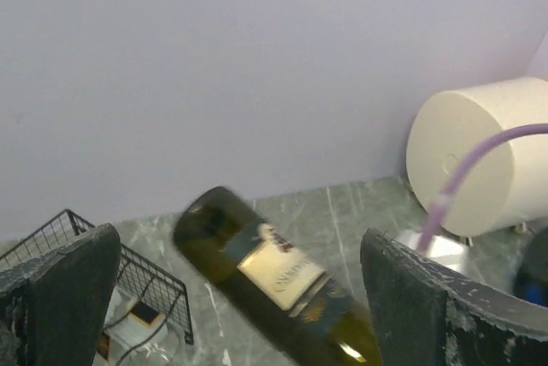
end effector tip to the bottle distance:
18 cm
